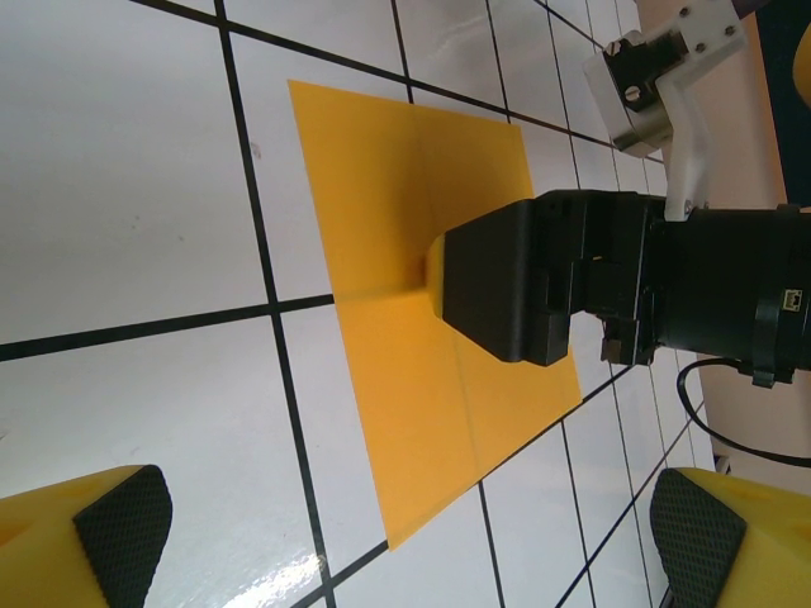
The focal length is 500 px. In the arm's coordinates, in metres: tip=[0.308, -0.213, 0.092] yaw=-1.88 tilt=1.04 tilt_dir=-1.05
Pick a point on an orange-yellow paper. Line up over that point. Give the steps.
Orange-yellow paper: pixel (401, 171)
Spot straight below the gripper: (197, 464)
Error right in the picture ≈ 0.083 m
Error up in the picture ≈ 0.126 m
Picture right, in the arm's axes = (cos(yaw), sin(yaw)) = (cos(-1.88), sin(-1.88)) = (-0.304, -0.953)
Picture up, in the arm's axes = (-sin(yaw), cos(yaw)) = (0.953, -0.304)
Move = error right · picture right + error up · picture up = 0.083 · (-0.304, -0.953) + 0.126 · (0.953, -0.304) = (0.095, -0.117) m
Goal = tip + move = (0.308, -0.213) + (0.095, -0.117) = (0.403, -0.330) m
Length of the move = √(0.095² + (-0.117)²) = 0.151 m
Lined up before moving (within 0.02 m)? 0.151 ≥ 0.02, so no
